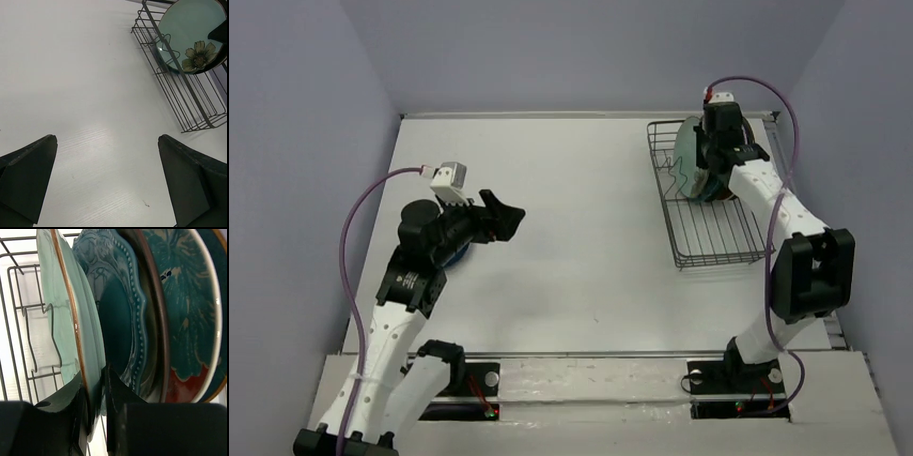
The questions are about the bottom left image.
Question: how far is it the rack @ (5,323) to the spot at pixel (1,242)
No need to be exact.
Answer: 12 centimetres.

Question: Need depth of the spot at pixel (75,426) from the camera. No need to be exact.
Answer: 7 centimetres.

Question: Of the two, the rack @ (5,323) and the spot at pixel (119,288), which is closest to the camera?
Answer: The spot at pixel (119,288).

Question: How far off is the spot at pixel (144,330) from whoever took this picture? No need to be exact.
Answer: 13 centimetres.

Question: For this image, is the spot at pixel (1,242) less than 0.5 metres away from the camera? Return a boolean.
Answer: True

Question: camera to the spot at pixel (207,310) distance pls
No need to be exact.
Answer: 13 centimetres.

